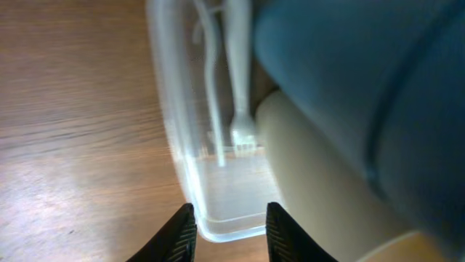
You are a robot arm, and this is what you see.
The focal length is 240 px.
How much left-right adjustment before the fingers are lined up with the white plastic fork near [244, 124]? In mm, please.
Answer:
right by 12
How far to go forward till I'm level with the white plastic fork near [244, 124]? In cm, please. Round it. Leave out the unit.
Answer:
16
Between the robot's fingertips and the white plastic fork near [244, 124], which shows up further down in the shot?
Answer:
the robot's fingertips
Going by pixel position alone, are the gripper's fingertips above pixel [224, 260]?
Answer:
yes
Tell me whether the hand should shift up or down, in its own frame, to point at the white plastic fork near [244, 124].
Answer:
down
